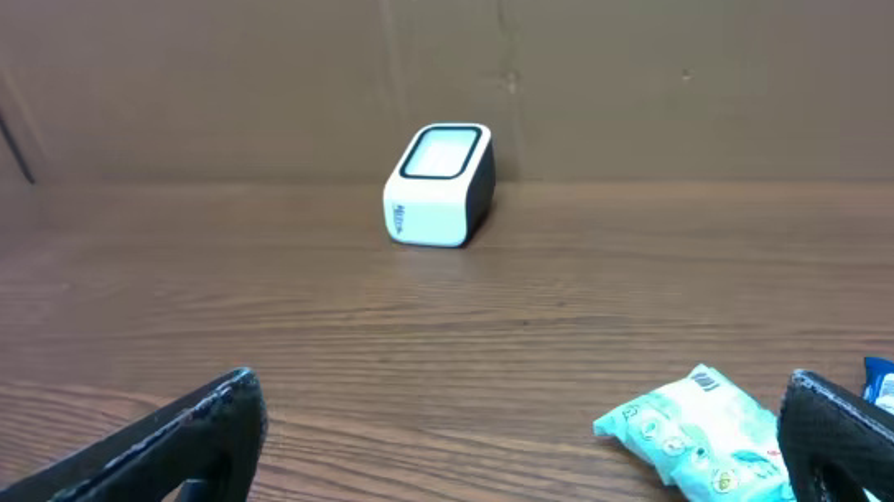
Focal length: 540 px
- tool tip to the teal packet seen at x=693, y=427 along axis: 0.122 m
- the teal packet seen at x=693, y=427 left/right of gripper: right
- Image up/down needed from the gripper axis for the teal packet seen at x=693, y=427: down
